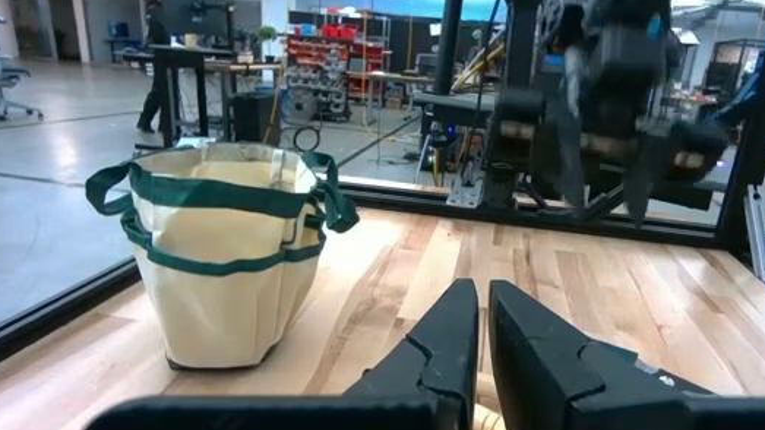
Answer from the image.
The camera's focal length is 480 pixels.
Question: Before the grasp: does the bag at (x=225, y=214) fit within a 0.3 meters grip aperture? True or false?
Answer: true

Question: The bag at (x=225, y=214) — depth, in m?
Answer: 0.322 meters

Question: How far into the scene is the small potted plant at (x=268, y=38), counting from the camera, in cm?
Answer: 420.4 centimeters

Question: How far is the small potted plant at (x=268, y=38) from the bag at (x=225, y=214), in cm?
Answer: 441.7 centimeters

